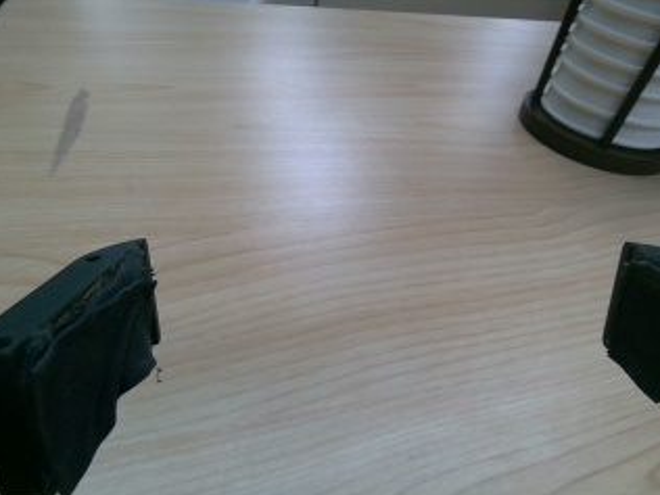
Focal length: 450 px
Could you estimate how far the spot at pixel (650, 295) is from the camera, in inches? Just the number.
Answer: 3.1
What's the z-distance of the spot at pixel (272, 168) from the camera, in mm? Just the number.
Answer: 241
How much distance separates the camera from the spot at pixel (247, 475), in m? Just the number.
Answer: 0.127
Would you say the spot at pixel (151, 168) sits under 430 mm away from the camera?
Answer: Yep
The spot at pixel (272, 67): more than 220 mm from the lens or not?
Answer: Yep
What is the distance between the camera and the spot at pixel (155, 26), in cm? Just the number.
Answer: 37.2
